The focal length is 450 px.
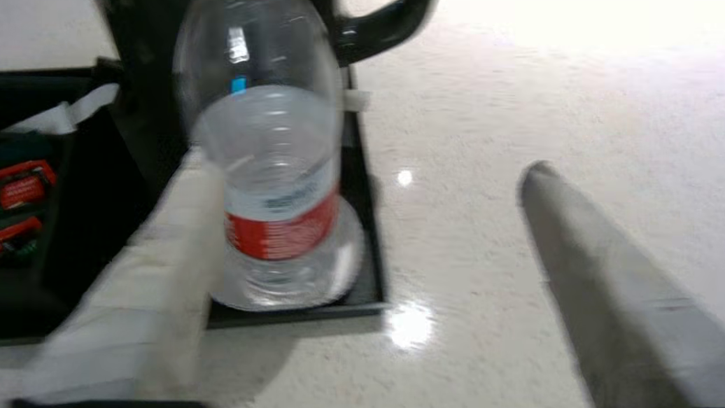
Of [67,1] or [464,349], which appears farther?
[67,1]

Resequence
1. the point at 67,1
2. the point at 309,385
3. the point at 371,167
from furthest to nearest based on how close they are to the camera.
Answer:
the point at 67,1 > the point at 371,167 > the point at 309,385

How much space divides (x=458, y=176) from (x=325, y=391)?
0.172 meters

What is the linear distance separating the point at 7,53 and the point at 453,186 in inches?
15.34

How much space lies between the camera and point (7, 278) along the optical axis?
0.647 ft

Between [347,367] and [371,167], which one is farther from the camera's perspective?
[371,167]

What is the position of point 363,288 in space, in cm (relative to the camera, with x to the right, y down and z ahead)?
(0.0, 4.9, 26.2)

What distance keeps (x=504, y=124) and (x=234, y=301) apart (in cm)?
24.2

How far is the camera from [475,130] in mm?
350

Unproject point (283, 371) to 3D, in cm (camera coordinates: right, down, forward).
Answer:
(-4.2, 8.9, 23.6)

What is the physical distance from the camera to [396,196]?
30.8 cm

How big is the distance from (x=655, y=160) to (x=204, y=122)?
1.089 ft

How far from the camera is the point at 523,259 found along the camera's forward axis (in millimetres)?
288

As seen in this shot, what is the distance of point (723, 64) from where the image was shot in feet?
1.371

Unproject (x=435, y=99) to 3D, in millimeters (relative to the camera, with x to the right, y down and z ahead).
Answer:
(58, -84, 366)

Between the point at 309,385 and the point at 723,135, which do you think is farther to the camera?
the point at 723,135

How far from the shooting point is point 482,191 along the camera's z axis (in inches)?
12.45

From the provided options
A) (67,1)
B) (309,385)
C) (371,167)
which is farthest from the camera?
(67,1)

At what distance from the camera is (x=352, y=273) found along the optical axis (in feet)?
0.841

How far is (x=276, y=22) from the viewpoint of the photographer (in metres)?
0.128

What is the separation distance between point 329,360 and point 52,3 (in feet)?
1.405

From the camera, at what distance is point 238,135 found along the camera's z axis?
6.05 inches

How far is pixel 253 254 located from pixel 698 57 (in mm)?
442
